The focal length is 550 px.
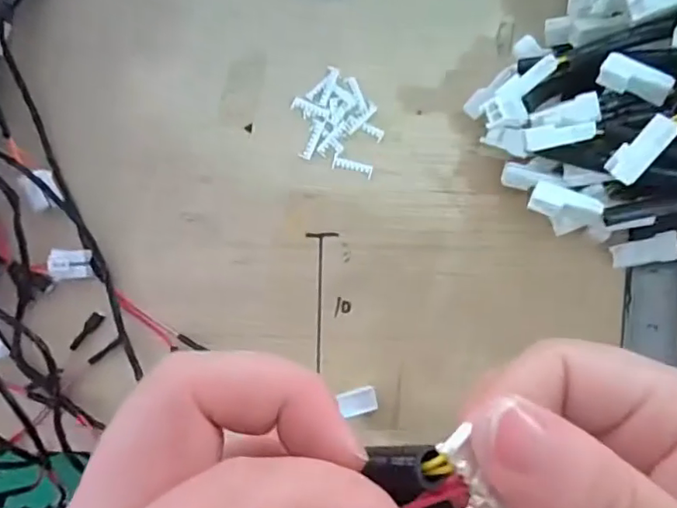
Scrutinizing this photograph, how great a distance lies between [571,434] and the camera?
0.11 metres

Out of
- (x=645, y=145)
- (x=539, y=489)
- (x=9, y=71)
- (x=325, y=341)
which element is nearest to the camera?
(x=539, y=489)

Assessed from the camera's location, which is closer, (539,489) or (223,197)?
(539,489)

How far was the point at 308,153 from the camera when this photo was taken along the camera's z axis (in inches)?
11.09

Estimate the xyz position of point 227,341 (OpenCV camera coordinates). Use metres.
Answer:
(-0.053, 0.042, 0.266)

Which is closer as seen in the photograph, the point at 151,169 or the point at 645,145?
the point at 645,145

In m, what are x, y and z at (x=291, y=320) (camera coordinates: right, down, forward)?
(-0.023, 0.032, 0.266)

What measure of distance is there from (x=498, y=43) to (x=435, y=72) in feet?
0.12

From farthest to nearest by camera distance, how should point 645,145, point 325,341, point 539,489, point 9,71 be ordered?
point 9,71 → point 325,341 → point 645,145 → point 539,489

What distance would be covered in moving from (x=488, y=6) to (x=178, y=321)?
0.23m

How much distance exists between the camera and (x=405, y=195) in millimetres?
275

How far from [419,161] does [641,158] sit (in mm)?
102

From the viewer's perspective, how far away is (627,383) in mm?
119

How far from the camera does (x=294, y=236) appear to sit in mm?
275

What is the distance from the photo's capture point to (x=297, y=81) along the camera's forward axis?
291 millimetres

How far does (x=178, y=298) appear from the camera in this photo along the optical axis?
0.27 m

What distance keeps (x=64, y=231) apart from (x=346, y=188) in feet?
0.48

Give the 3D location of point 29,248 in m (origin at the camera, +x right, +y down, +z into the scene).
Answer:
(-0.151, -0.002, 0.276)

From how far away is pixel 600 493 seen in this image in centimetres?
10.0

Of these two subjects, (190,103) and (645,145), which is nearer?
(645,145)

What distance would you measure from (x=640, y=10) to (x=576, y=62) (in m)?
0.03

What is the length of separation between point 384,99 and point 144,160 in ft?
0.41

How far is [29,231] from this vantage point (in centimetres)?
27.7
